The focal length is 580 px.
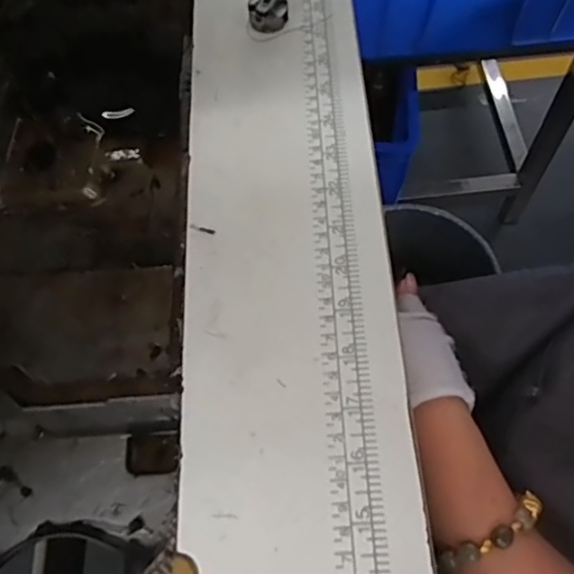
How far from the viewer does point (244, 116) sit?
36.0 cm

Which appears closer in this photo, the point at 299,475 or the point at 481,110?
the point at 299,475

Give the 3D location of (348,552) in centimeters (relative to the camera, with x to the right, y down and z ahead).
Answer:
(2.7, 11.5, 25.3)

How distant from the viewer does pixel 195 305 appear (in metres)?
0.306

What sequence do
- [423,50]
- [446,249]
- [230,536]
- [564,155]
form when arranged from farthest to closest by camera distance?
[564,155], [446,249], [423,50], [230,536]

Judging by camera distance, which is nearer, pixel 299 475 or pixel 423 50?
pixel 299 475

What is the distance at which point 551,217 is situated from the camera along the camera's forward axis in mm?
1134

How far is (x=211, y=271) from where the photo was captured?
314mm

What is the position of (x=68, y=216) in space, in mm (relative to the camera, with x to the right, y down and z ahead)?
(-164, -53, 434)

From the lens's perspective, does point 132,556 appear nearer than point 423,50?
Yes

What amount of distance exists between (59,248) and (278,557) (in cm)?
27.6

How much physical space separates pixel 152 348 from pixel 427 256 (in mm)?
573

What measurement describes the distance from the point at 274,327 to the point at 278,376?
0.086 ft

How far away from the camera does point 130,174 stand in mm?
447

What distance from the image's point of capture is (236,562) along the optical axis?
0.254 metres

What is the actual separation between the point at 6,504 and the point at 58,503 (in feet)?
0.108

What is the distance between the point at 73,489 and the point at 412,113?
2.291ft

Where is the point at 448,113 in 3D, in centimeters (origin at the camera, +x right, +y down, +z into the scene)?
(35.7, -38.5, 126.0)

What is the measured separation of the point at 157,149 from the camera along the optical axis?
1.487 feet

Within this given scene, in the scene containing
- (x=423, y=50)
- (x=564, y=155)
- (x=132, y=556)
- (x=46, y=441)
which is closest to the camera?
(x=132, y=556)

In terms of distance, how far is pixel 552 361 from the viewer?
1.324 feet

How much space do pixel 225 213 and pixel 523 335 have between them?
0.828 ft

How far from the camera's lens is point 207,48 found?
1.270 ft
